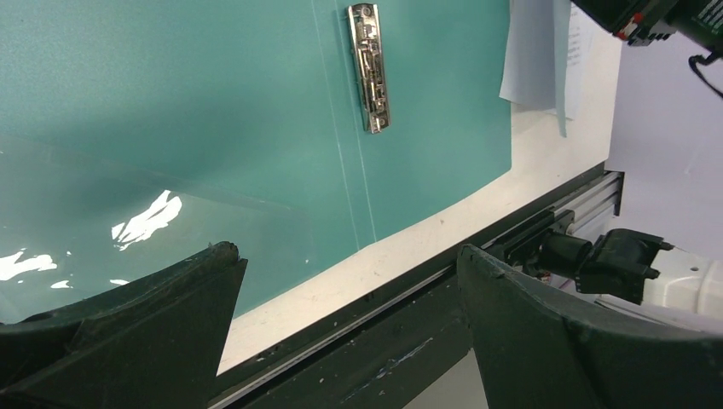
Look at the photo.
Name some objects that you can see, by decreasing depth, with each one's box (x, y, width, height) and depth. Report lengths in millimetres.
1. white paper sheet: [500, 0, 95, 135], 469 mm
2. green clipboard folder: [0, 0, 511, 322], 217 mm

